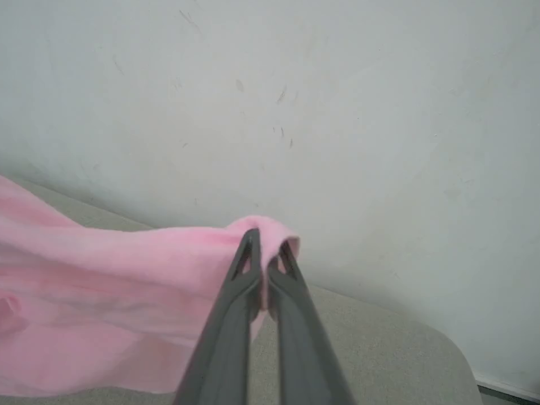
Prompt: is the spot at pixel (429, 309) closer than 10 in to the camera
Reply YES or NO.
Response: NO

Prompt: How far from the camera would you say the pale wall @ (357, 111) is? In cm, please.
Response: 37.9

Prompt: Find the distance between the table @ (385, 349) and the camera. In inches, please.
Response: 16.8

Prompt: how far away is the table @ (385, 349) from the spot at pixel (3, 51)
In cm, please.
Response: 79.9

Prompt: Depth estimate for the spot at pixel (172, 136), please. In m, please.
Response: 0.480

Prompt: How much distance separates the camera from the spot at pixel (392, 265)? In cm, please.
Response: 55.0

